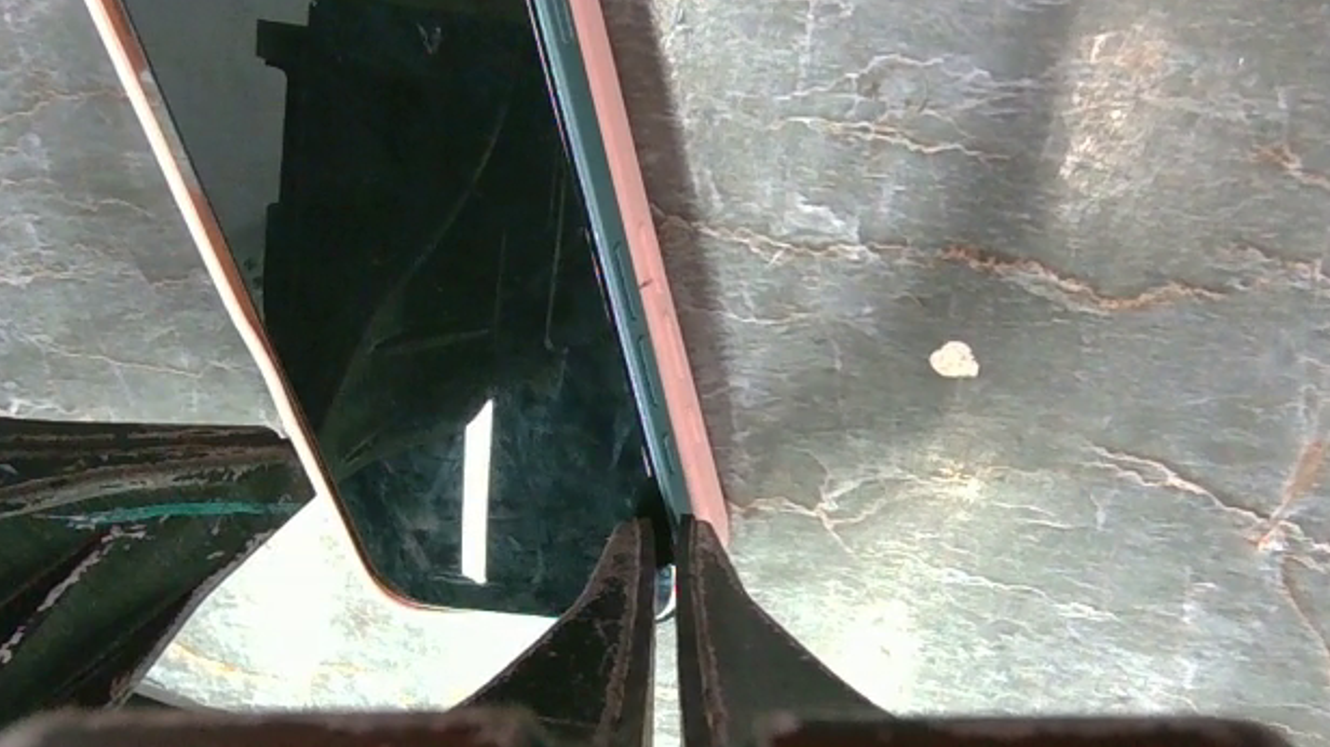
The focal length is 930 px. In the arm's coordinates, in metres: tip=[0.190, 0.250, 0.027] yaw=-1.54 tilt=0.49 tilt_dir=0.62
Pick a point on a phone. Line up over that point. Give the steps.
Phone: at (361, 52)
Spot straight below the gripper: (693, 488)
Error right in the picture ≈ -0.049 m
Error up in the picture ≈ 0.072 m
Picture right, in the arm's axes = (cos(yaw), sin(yaw)) = (cos(-1.54), sin(-1.54)) = (0.031, -1.000)
Picture up, in the arm's axes = (-sin(yaw), cos(yaw)) = (1.000, 0.031)
Move = error right * picture right + error up * picture up = -0.049 * (0.031, -1.000) + 0.072 * (1.000, 0.031) = (0.070, 0.051) m
Goal = tip + move = (0.190, 0.250) + (0.070, 0.051) = (0.260, 0.301) m
Length of the move = sqrt(0.070^2 + 0.051^2) = 0.087 m
Lined up before moving (within 0.02 m)? 0.087 >= 0.02, so no
